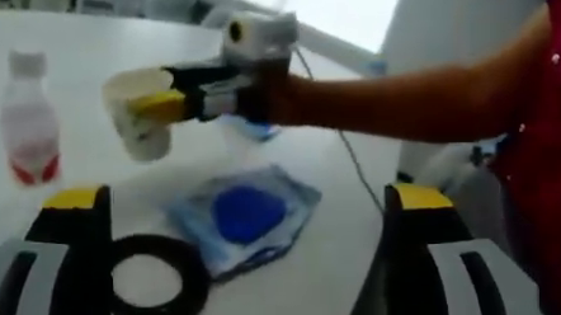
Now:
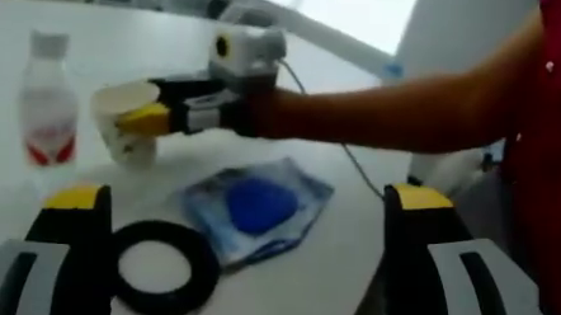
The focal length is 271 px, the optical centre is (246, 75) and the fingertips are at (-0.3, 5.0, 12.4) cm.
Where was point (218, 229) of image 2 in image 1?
[208, 240]
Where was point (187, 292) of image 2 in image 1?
[178, 305]
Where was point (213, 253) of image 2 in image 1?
[204, 264]
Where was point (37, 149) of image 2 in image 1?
[21, 168]
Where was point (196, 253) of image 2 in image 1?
[186, 265]
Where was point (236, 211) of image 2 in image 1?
[225, 221]
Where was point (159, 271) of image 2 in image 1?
[150, 285]
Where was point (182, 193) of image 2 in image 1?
[170, 206]
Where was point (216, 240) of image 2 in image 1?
[206, 251]
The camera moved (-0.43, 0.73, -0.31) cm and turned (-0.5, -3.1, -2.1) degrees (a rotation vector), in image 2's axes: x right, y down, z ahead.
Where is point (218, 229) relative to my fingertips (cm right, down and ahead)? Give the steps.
In image 1: (208, 240)
Lens distortion: too large to triangulate
Estimated depth ≈ 24.5 cm
Right of the camera ≈ -2.8 cm
Down from the camera ≈ 15.9 cm
From the fingertips = (right, down, depth) − fingertips = (-2.8, 15.9, 24.5) − (-0.3, 5.0, 12.4) = (-2.5, 10.9, 12.1) cm
Is that point where the fingertips would close? no
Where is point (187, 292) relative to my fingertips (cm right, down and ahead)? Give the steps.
In image 1: (178, 305)
Lens distortion: too large to triangulate
Estimated depth ≈ 16.9 cm
Right of the camera ≈ -5.0 cm
Down from the camera ≈ 18.3 cm
From the fingertips = (right, down, depth) − fingertips = (-5.0, 18.3, 16.9) − (-0.3, 5.0, 12.4) = (-4.7, 13.3, 4.5) cm
Is that point where the fingertips would close? no
